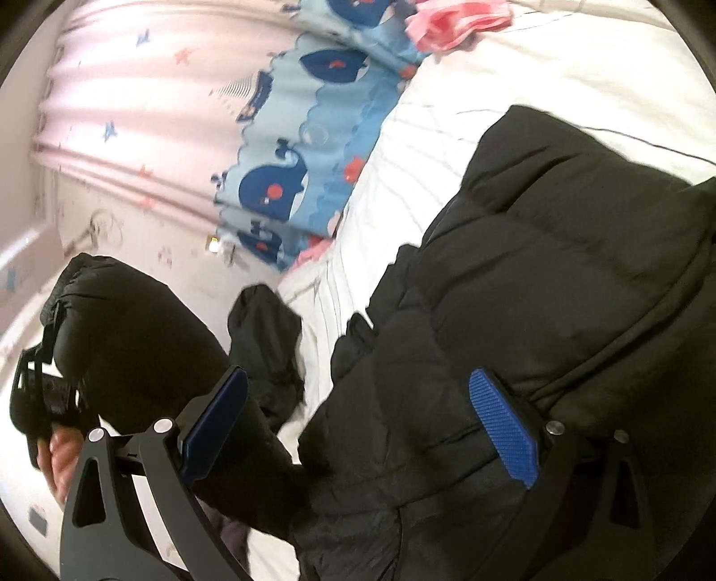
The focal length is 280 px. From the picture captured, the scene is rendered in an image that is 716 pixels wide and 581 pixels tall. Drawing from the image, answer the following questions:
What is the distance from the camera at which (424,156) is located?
19.55 inches

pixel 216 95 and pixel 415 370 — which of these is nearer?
pixel 415 370

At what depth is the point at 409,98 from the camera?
0.580m

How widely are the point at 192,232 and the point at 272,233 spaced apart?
1.536ft

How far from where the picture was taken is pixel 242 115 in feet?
2.461

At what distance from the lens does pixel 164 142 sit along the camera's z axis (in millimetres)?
765

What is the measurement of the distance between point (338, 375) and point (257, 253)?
0.841 m

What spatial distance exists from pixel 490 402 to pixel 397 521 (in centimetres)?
15.3

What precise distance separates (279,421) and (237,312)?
480 mm

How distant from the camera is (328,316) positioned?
0.797m

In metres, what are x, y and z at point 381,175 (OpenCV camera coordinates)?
(0.064, -0.303, 0.673)

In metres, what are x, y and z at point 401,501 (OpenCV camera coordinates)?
(0.033, 0.156, 0.158)

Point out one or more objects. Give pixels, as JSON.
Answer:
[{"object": "white bed", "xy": [560, 76]}, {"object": "pink cloth", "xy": [456, 22]}, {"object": "large black puffer jacket", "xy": [560, 277]}]

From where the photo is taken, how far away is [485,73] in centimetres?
32.2

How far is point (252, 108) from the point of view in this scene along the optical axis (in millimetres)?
739

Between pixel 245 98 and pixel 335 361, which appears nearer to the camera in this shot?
pixel 335 361

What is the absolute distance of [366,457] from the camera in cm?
20.4

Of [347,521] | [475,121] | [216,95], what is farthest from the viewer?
[216,95]
